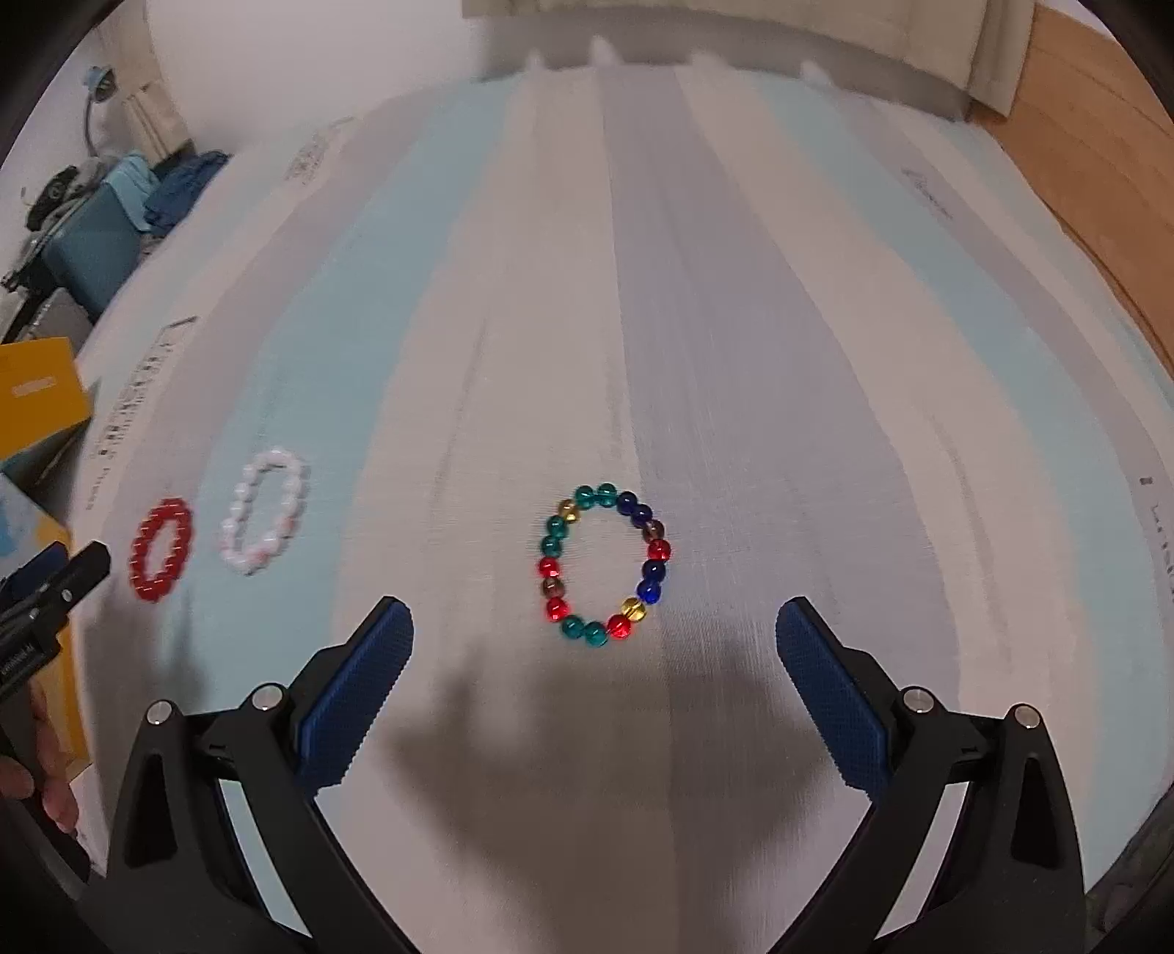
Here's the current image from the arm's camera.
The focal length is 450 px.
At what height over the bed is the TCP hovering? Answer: 0.056 m
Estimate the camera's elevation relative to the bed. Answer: 0.186 m
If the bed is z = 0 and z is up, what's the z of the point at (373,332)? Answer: 0.000 m
